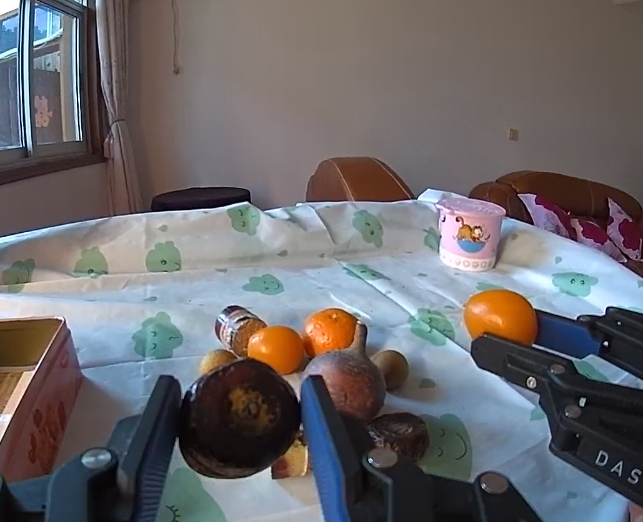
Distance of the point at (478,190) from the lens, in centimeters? Somewhere near 261.6 centimeters.
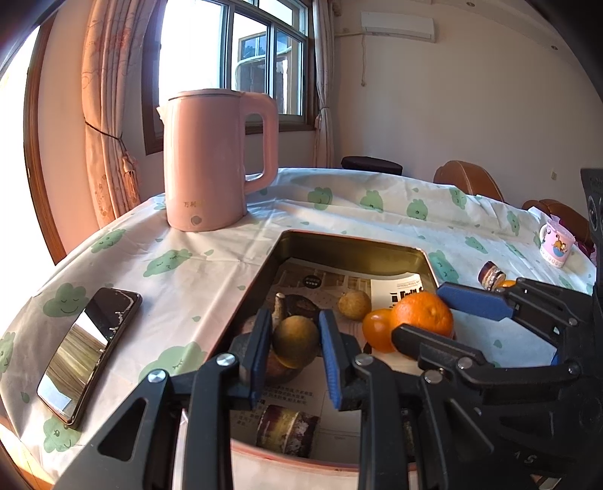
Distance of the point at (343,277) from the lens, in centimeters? Somewhere near 24.1 centimeters.
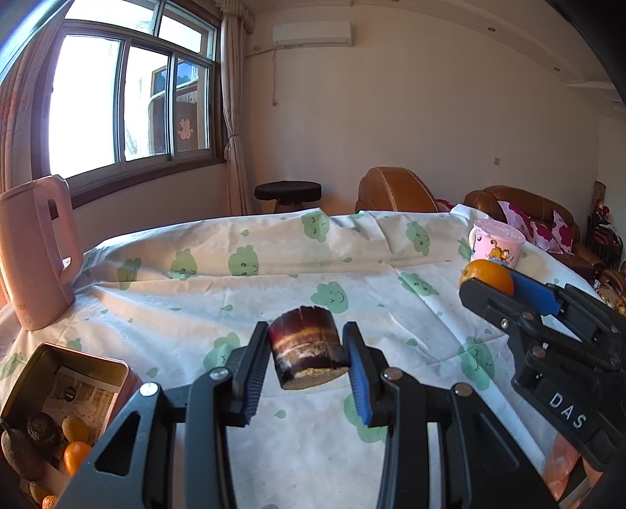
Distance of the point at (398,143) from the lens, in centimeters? Somewhere near 204.2 centimeters.
